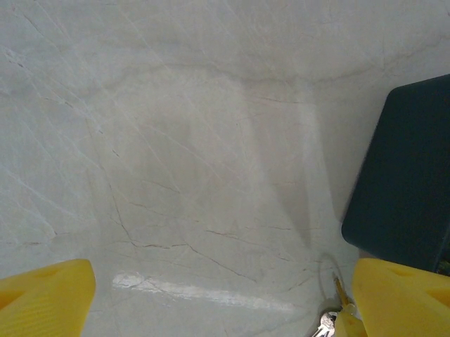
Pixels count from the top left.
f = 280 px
quick check: the key at x=326, y=324 left or right of the tool tip
Use a full sentence.
Answer: From the hand's current position, the key at x=326, y=324 is to the right.
What vertical jog, in the tool frame, puts the fingertips in line with the key at x=326, y=324? Answer in inches. Use a full sentence.
Answer: In the wrist view, the vertical jog that puts the tool tip in line with the key at x=326, y=324 is 5.2 inches down.
